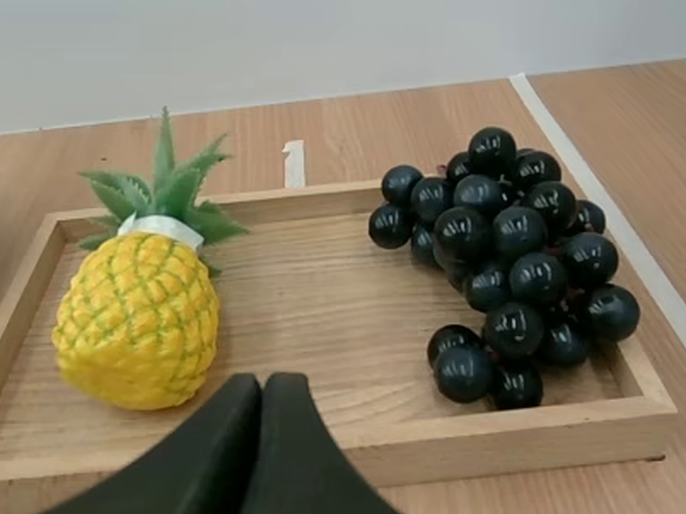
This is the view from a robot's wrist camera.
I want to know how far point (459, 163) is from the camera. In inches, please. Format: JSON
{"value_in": 11.8}
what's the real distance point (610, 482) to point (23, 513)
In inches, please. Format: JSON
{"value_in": 8.1}
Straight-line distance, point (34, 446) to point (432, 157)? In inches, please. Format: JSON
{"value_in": 10.5}
